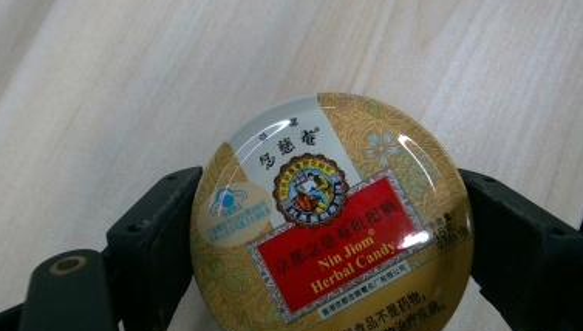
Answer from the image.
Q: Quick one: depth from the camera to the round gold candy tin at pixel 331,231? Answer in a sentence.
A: Seen from the camera, the round gold candy tin at pixel 331,231 lies at a depth of 8.3cm.
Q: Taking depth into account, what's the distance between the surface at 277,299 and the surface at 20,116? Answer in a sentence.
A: The distance separating the surface at 277,299 and the surface at 20,116 is roughly 10.3cm.
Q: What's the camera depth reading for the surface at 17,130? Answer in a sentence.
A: Judging by eye, the surface at 17,130 is 11.1cm from the camera.
